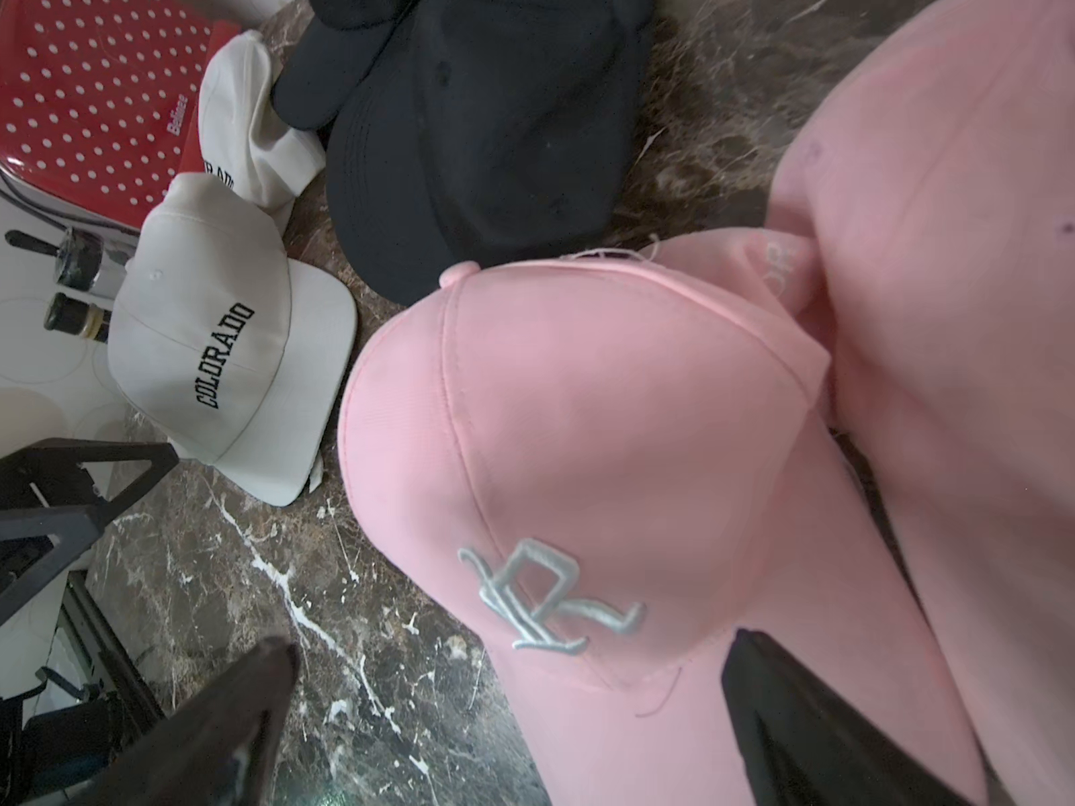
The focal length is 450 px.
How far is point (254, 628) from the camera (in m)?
0.349
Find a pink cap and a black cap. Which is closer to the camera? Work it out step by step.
Pink cap: pixel (594, 468), depth ≈ 10.9 cm
Black cap: pixel (482, 132), depth ≈ 17.4 cm
Depths: 10.9 < 17.4
Answer: pink cap
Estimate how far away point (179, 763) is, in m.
0.063
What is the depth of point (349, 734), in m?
0.270
